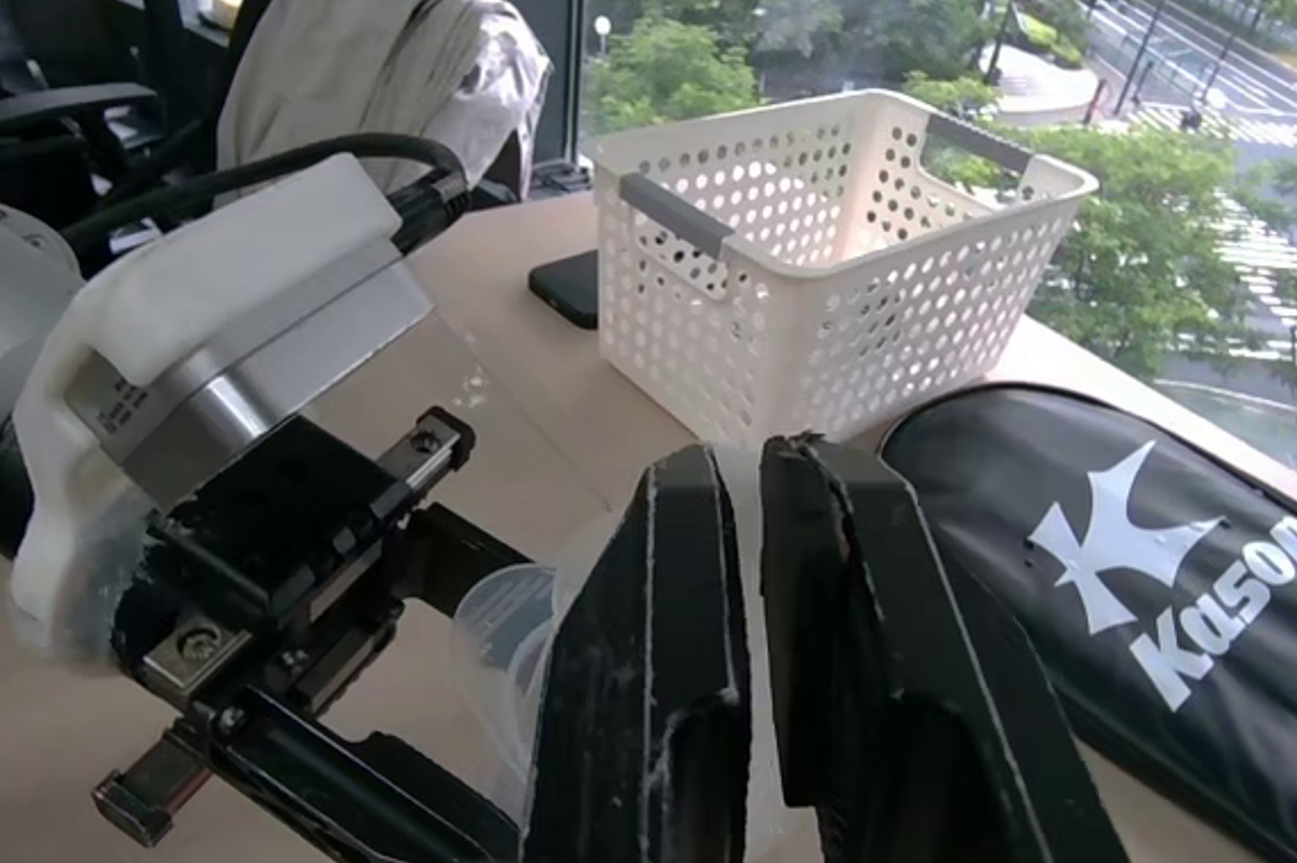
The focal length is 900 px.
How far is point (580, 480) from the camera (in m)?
0.43
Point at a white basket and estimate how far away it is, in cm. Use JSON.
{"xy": [796, 280], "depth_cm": 36.7}
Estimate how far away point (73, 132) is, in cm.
106.4
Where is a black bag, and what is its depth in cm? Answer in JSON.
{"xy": [1205, 621], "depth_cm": 34.3}
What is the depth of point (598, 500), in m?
0.42
